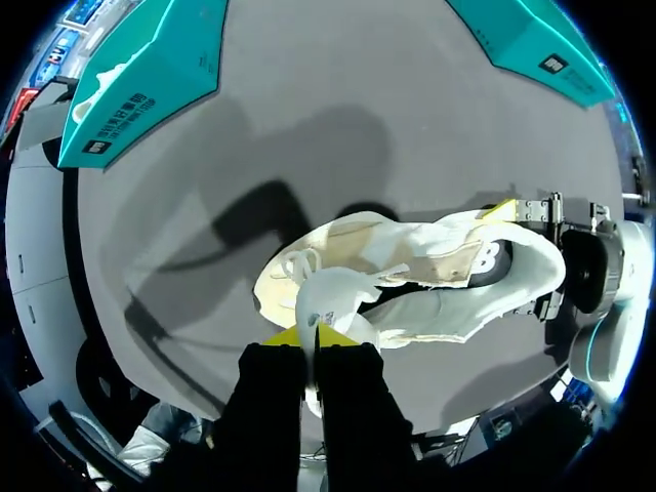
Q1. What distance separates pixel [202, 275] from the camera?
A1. 26.6 cm

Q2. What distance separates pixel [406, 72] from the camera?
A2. 18.5 cm

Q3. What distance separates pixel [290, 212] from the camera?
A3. 23.4 cm

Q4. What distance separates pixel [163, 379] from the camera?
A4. 34.0 cm

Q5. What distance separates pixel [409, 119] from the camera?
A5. 19.7 cm

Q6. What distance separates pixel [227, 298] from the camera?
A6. 26.5 cm

